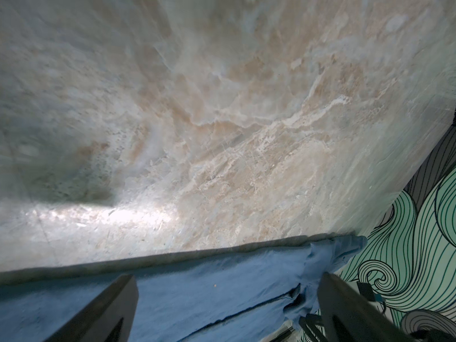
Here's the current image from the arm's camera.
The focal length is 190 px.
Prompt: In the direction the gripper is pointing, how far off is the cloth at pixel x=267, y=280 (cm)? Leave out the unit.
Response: 11.6

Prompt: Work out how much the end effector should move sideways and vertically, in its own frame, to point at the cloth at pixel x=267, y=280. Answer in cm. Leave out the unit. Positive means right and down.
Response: (5.7, 16.3)

